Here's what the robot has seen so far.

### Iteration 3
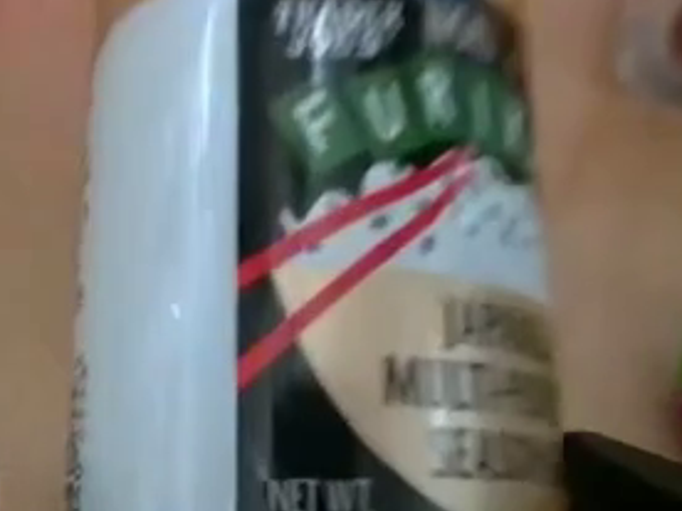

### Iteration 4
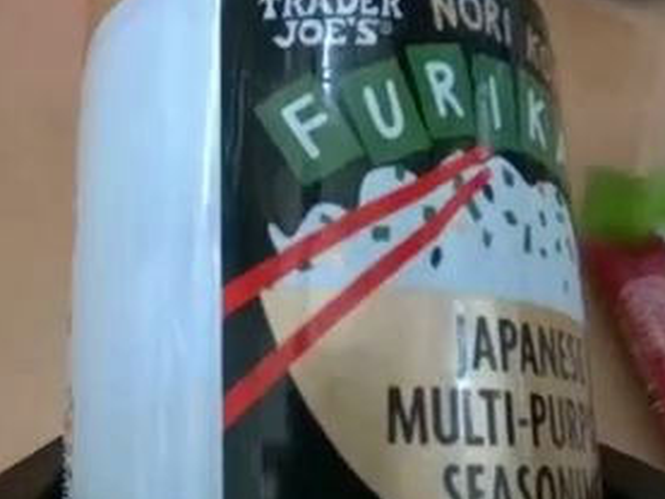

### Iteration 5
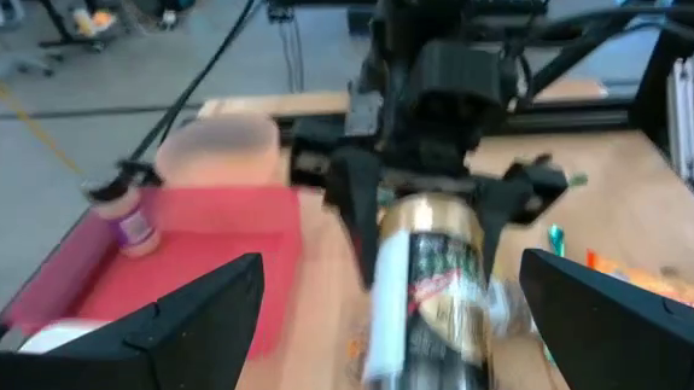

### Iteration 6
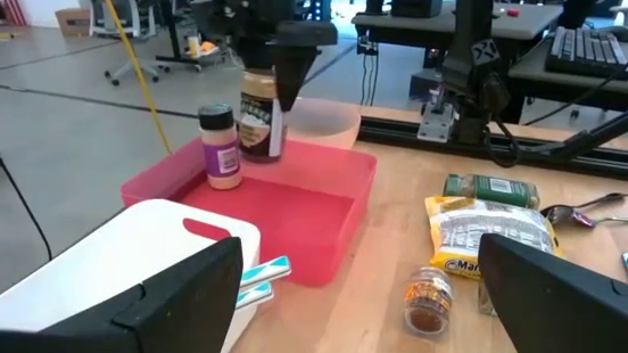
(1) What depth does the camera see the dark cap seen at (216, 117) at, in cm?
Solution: Roughly 47.4 cm.
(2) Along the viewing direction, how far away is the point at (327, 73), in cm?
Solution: 386.8 cm from the camera.
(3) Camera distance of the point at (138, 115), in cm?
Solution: Around 302.4 cm.
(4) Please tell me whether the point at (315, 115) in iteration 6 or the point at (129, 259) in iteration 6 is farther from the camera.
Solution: The farther one is the point at (315, 115) in iteration 6.
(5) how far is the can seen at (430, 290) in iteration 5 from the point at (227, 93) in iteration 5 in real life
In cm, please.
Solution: Close to 273.5 cm.
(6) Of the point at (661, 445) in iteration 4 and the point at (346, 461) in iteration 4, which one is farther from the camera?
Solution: The point at (661, 445) in iteration 4 is the farther one.
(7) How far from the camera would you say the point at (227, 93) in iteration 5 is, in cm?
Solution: 266.9 cm, roughly.
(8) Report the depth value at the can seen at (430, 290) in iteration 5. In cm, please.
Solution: It's about 17.5 cm away.
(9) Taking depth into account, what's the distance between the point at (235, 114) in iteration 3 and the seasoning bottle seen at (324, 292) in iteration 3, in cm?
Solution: Best guess: 2.1 cm.
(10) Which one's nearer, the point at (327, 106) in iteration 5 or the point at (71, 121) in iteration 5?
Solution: Going with the point at (327, 106) in iteration 5.
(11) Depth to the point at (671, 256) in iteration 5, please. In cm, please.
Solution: About 40.3 cm from the camera.
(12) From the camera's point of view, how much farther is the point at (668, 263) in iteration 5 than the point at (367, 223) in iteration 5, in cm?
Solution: 17.6 cm.
